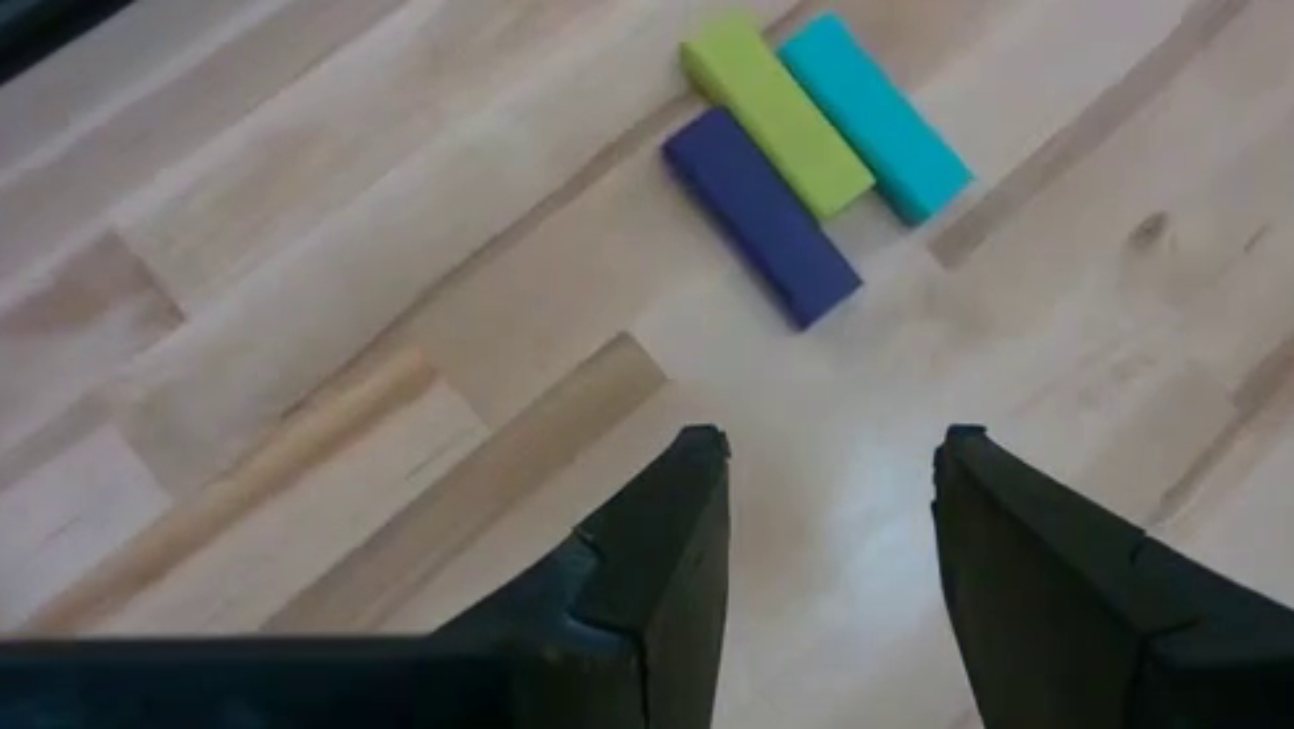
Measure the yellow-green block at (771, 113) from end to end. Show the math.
Real size ≈ 7.6 cm
Opposite edges: (704, 26), (844, 207)
Size in the image = sqrt((844 - 704)^2 + (207 - 26)^2) = 229 px
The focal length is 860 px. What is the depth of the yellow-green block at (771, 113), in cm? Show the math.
Distance from the camera = focal length * real size / size in the image = 860 * 7.6 / 229 = 28.5 cm
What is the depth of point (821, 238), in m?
0.28
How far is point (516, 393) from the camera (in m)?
0.27
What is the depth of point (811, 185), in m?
0.28
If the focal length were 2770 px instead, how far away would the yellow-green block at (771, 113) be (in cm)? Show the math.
Distance from the camera = focal length * real size / size in the image = 2770 * 7.6 / 229 = 91.9 cm
